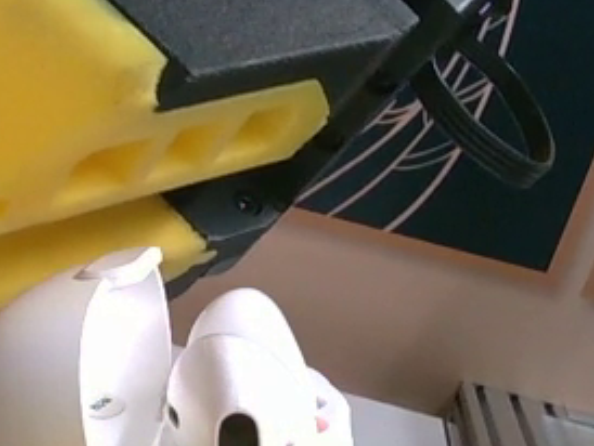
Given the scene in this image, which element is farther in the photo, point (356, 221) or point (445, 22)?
point (356, 221)

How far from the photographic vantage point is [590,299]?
704 mm

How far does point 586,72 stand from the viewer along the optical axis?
2.111 ft

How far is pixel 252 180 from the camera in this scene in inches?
6.25

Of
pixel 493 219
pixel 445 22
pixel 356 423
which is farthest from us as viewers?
pixel 493 219

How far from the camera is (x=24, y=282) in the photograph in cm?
12.2

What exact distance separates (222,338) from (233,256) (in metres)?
0.08

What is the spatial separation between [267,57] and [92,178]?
0.03 metres

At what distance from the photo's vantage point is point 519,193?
67.6 cm

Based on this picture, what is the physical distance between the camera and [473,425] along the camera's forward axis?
66.9 cm

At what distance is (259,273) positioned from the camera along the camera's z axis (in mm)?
706

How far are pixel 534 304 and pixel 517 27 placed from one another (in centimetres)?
22.1

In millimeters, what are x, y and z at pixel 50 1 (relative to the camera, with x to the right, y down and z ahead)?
(-25, -23, 87)

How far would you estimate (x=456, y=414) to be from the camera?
71.9 cm

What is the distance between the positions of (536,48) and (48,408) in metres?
0.61

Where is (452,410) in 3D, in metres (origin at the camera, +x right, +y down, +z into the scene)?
(0.130, 0.159, 0.735)

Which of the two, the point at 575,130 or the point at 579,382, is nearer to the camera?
the point at 575,130

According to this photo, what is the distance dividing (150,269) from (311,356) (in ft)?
2.13

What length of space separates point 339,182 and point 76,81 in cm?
59.3

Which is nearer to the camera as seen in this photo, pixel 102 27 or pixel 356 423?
pixel 102 27

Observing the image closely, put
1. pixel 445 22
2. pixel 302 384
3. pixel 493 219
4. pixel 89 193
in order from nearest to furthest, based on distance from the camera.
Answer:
pixel 302 384, pixel 89 193, pixel 445 22, pixel 493 219

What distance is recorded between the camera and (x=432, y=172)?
2.213ft

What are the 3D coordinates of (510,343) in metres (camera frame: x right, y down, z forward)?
(0.174, 0.099, 0.719)
